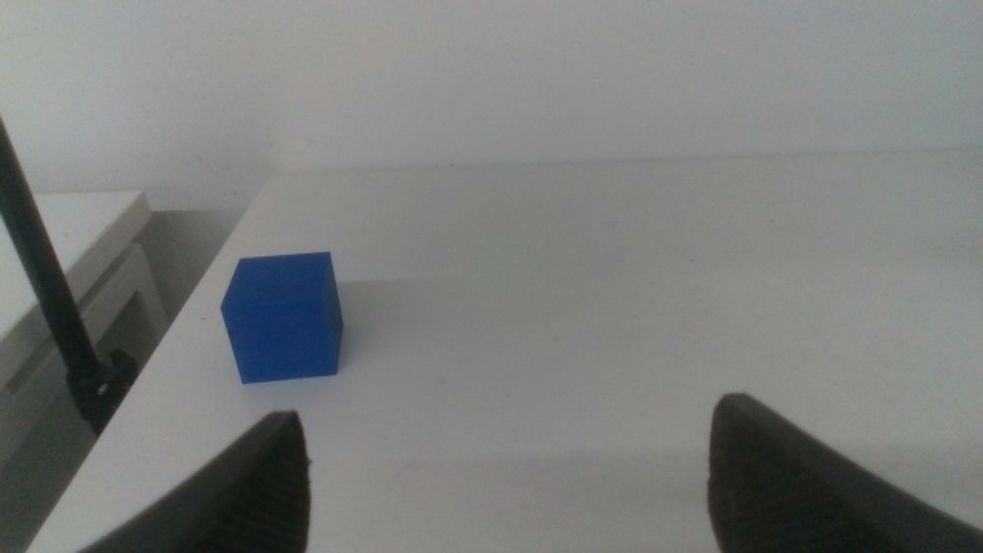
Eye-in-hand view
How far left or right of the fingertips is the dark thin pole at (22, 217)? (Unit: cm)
left 29
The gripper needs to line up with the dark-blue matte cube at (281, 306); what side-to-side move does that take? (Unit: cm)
left 11
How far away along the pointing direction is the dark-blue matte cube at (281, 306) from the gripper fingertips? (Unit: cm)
23
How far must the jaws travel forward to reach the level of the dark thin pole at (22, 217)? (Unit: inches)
12
